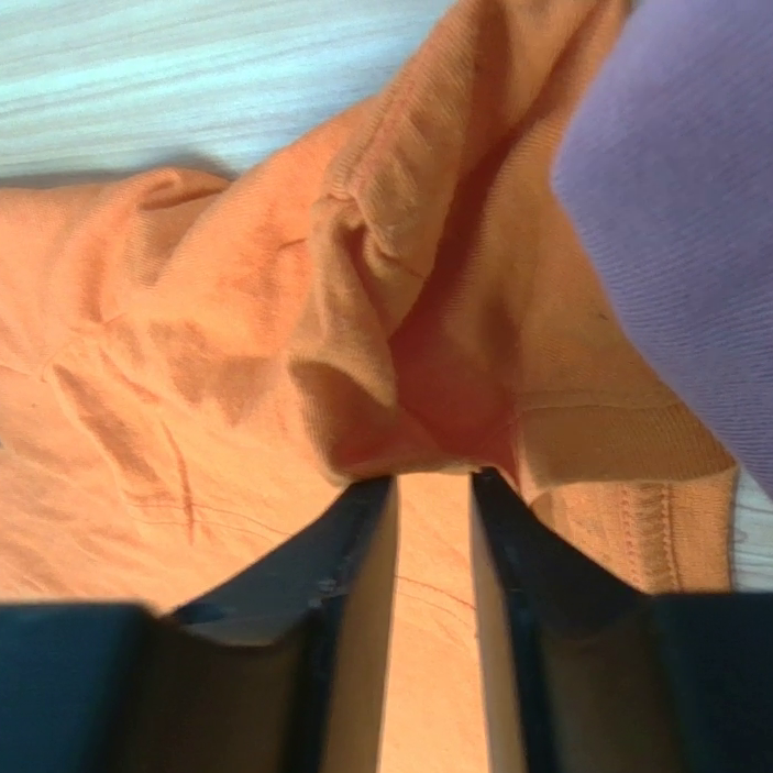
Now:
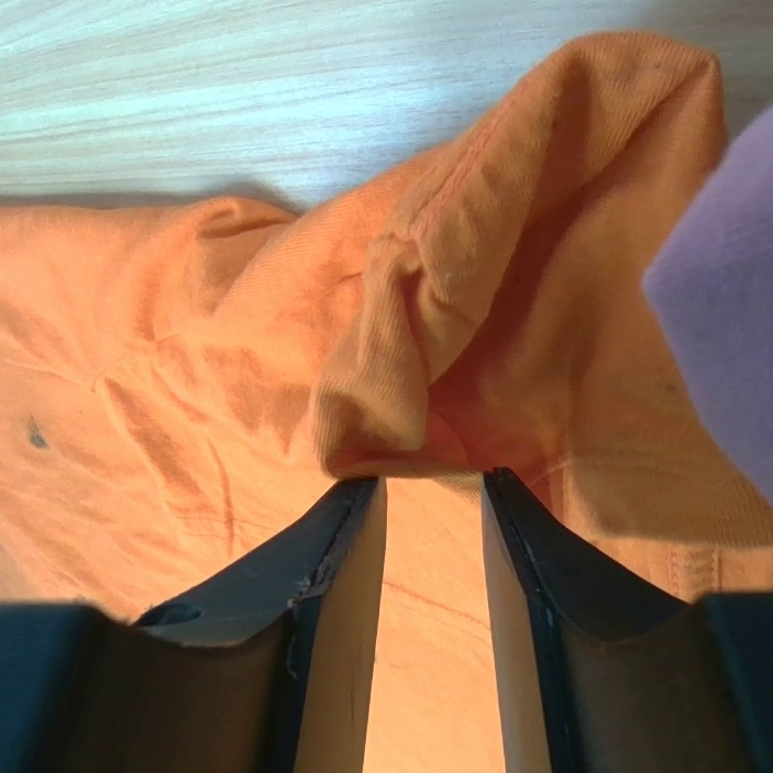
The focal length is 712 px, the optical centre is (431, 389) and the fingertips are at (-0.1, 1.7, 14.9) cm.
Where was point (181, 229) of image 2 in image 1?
[122, 203]
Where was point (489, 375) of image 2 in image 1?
[439, 327]
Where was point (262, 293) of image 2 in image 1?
[200, 258]
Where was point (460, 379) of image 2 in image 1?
[410, 333]
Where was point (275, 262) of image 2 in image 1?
[212, 226]
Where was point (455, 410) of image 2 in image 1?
[401, 365]
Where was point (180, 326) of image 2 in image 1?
[126, 303]
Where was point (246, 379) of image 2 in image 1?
[190, 353]
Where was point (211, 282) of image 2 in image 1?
[152, 253]
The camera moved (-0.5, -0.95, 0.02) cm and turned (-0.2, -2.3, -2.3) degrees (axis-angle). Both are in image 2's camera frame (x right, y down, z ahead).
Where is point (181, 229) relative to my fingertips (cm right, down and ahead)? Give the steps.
Match in image 1: (122, 203)
Lens distortion: small
Corrected for the turn = (122, 203) rotated by (0.2, 2.3, 2.3) degrees = (163, 192)
Parallax in y = 192 - 229 = -37 px
Pixels from centre = 192 - 389 = -197 px
Depth = (focal length * move down - pixels from centre * move ahead) / parallax = (712 * (-0.95) - (-197) * 0.02) / (-37) = (-676.4 - (-3.94)) / (-37) = -672.46 / (-37) = 18.2 cm
Right of the camera = (x - centre x) * depth / focal length = (181 - 431) * 18.2 / 712 = -6.4 cm
Down from the camera = (y - centre y) * depth / focal length = (229 - 389) * 18.2 / 712 = -4.1 cm
Offset = (right, down, depth) - fingertips = (-6.4, -4.1, 18.2) - (-0.1, 1.7, 14.9) = (-6.3, -5.8, 3.3) cm
Between the fingers? no
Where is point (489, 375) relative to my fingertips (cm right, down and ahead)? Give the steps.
Match in image 1: (439, 327)
Lens distortion: small
Corrected for the turn = (439, 327) rotated by (0.2, 2.3, 2.3) degrees = (470, 325)
Parallax in y = 325 - 375 = -50 px
Pixels from centre = 325 - 389 = -64 px
Depth = (focal length * move down - pixels from centre * move ahead) / parallax = (712 * (-0.95) - (-64) * 0.02) / (-50) = (-676.4 - (-1.28)) / (-50) = -675.12 / (-50) = 13.5 cm
Right of the camera = (x - centre x) * depth / focal length = (489 - 431) * 13.5 / 712 = 1.1 cm
Down from the camera = (y - centre y) * depth / focal length = (375 - 389) * 13.5 / 712 = -0.3 cm
Offset = (right, down, depth) - fingertips = (1.1, -0.3, 13.5) - (-0.1, 1.7, 14.9) = (1.2, -2.0, -1.4) cm
Between the fingers? no
